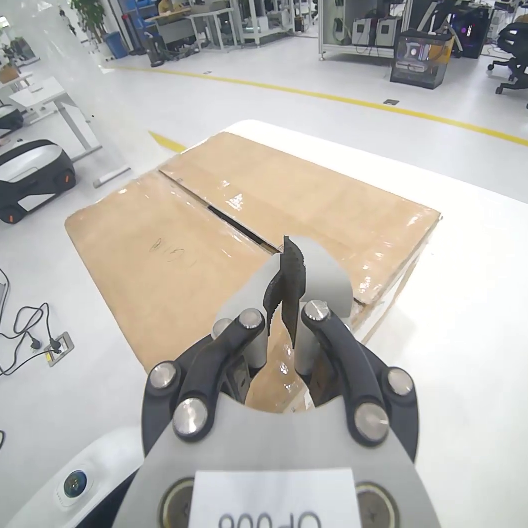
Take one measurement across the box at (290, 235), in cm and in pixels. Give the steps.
Real size ≈ 32.0 cm
Endpoints: (86, 266), (439, 214)
Size in the image = √((439 - 86)² + (266 - 214)²) = 357 px
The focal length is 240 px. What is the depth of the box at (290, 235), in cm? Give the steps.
Distance from the camera = focal length × real size / size in the image = 240 × 32.0 / 357 = 21.5 cm
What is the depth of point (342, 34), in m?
2.69
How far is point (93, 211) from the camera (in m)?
0.26
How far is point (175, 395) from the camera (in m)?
0.07
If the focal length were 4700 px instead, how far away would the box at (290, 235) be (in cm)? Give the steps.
Distance from the camera = focal length × real size / size in the image = 4700 × 32.0 / 357 = 421.3 cm
